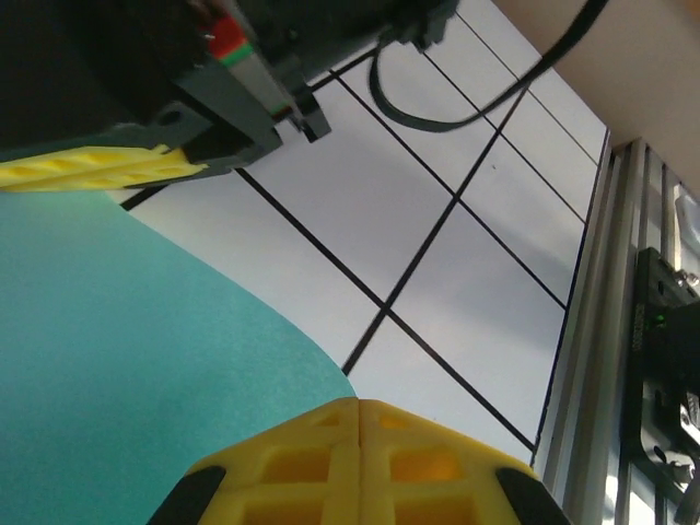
1. Tell me the distance from the camera to the paper at pixel (x=131, y=361).
A. 20.8 centimeters
B. 13.3 centimeters
B.
2. What distance separates the metal rail at pixel (x=613, y=329) from the camera?
A. 28.6 centimeters
B. 53.1 centimeters
C. 15.4 centimeters
D. 98.4 centimeters
A.
3. Taking depth into account, what's the distance between the surface at (x=620, y=421) and the paper at pixel (x=131, y=361)?
A. 44.2 centimeters
B. 26.0 centimeters
C. 75.0 centimeters
B.
4. What's the distance to the surface at (x=65, y=305) from the camera position?
A. 20.3 centimeters
B. 13.0 centimeters
C. 31.9 centimeters
D. 8.3 centimeters
B.
5. Work out how far the surface at (x=427, y=85) is from the camera's viewpoint.
A. 20.5 centimeters
B. 29.8 centimeters
B.
6. Estimate depth: the surface at (x=620, y=421).
A. 16.0 centimeters
B. 24.8 centimeters
B.
7. Okay, the surface at (x=552, y=330) versus the surface at (x=217, y=382): which one's closer to the camera?
A. the surface at (x=552, y=330)
B. the surface at (x=217, y=382)
B.
8. Distance between the surface at (x=552, y=330) and the metal rail at pixel (x=613, y=329) please
A. 1.7 centimeters
B. 2.6 centimeters
C. 4.2 centimeters
D. 6.7 centimeters
D.
